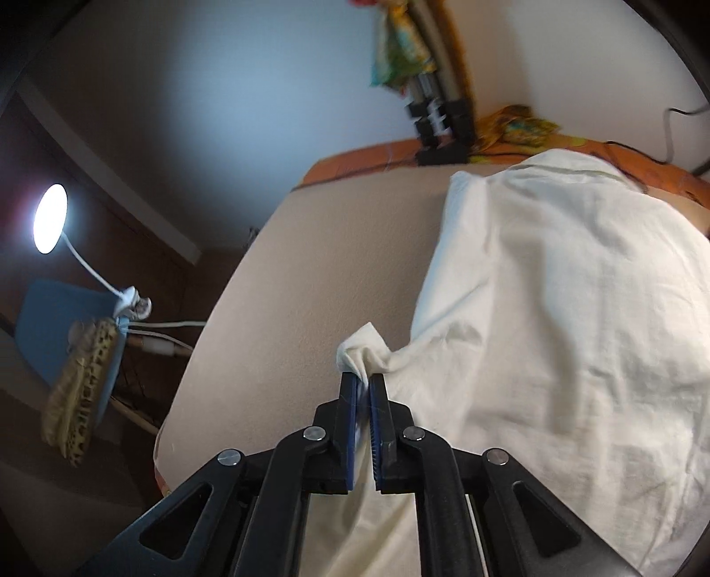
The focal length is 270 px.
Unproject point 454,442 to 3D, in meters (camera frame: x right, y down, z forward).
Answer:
(0.059, 0.083, 0.147)

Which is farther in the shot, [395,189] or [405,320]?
[395,189]

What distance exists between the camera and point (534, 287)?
165mm

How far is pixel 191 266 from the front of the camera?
1.361 metres

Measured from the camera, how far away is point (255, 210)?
77.7 centimetres

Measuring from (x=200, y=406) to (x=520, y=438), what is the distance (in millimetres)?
340

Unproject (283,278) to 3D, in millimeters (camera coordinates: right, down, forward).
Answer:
(-90, -35, 324)

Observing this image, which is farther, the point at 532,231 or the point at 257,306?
the point at 257,306

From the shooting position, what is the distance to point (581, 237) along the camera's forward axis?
151 millimetres

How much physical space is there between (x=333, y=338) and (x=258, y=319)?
117 millimetres

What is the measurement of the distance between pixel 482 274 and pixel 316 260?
19.0cm

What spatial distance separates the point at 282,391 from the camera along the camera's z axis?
0.240 m

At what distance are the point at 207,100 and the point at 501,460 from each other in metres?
0.694

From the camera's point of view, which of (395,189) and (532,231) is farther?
(395,189)

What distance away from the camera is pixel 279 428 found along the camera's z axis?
221 millimetres

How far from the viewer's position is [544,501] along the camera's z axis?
4.4 centimetres

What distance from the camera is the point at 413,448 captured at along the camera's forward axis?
73mm

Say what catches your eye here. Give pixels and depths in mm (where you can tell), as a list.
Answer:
- table [311, 275]: 301 mm
- garment [555, 311]: 146 mm
- black clamp stand [439, 129]: 295 mm
- blue chair [67, 329]
